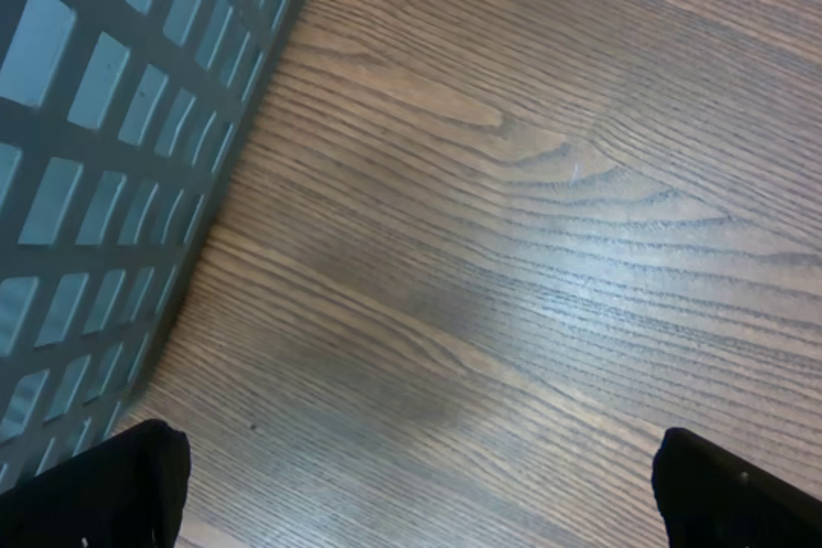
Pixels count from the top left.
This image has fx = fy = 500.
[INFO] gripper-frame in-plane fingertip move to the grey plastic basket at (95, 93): left 8.9 centimetres, up 5.8 centimetres
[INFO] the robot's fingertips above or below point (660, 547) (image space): above
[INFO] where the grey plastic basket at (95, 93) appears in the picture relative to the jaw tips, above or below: above
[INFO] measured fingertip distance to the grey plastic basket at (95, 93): 13.0 centimetres
